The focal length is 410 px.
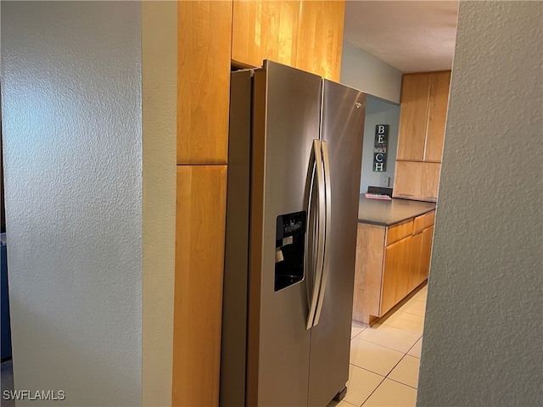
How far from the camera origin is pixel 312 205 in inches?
74.5

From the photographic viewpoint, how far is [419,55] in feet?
12.8

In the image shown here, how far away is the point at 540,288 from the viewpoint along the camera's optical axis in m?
0.56

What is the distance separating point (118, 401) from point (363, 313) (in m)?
2.52

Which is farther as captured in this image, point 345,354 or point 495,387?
point 345,354

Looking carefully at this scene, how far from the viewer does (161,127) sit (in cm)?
123

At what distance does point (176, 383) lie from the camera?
1.55 m

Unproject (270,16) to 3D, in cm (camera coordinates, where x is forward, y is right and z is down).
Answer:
(175, -1, -79)

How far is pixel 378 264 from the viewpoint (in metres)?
3.38

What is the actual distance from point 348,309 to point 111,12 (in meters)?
1.91

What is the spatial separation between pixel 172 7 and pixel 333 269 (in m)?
1.46

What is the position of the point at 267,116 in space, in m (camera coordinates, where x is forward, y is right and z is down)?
(1.59, -0.01, -0.33)

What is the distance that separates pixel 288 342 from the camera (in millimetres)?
1870

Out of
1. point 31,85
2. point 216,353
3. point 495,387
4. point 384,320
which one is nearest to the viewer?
point 495,387

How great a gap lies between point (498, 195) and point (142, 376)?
1150mm

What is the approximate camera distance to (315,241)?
193cm

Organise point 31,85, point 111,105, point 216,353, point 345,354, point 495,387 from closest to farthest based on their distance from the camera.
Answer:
point 495,387
point 111,105
point 31,85
point 216,353
point 345,354

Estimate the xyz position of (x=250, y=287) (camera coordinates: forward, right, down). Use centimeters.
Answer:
(169, -8, 34)

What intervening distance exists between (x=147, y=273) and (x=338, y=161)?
119 cm

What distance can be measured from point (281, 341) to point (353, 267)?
29.6 inches

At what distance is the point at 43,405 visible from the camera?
1650 millimetres

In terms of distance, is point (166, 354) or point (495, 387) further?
point (166, 354)

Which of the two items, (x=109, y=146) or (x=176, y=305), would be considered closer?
(x=109, y=146)
